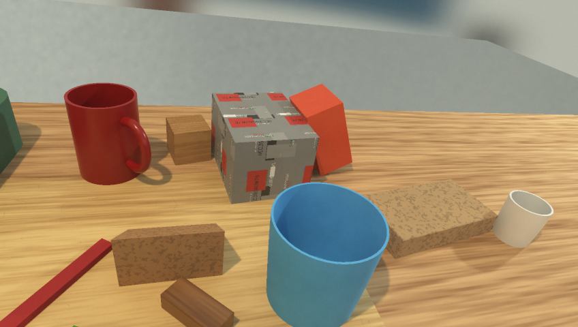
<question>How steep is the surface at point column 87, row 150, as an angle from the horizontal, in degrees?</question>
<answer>90</answer>
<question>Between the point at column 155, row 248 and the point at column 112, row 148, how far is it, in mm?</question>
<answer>152</answer>
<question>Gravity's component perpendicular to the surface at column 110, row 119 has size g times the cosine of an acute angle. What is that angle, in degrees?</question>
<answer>90</answer>
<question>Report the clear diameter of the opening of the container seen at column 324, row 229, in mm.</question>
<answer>88</answer>
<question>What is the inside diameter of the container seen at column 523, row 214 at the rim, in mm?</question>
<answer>41</answer>
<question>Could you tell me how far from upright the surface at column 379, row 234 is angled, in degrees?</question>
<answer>3</answer>
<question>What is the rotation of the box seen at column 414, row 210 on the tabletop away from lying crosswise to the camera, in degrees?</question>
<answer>24</answer>
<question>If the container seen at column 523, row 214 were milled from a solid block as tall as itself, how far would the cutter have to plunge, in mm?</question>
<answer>48</answer>
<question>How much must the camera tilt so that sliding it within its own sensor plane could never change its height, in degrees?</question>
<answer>58</answer>
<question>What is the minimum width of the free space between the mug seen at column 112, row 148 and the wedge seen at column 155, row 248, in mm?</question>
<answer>66</answer>
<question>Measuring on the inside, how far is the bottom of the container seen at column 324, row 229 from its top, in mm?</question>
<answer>84</answer>
